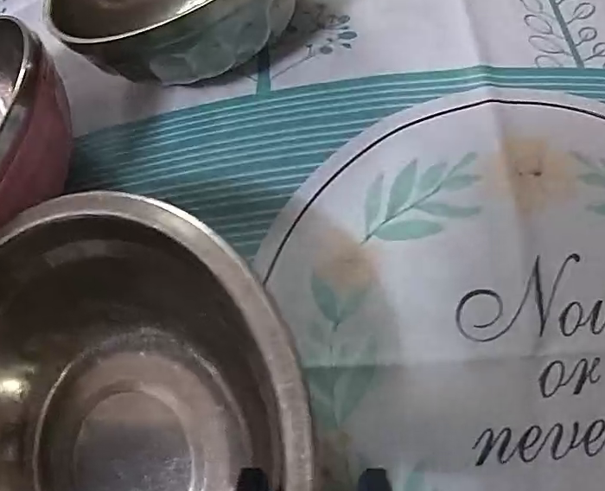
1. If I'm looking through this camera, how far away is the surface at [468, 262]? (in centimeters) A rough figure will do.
Estimated at 16 cm.
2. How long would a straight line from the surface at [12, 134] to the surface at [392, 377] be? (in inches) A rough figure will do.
About 6 in apart.
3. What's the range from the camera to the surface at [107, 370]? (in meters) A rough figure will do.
Looks like 0.17 m.
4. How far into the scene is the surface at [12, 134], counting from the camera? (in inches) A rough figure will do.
Estimated at 6 in.
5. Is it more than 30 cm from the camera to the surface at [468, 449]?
no
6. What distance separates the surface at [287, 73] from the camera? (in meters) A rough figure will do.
It's 0.21 m away.
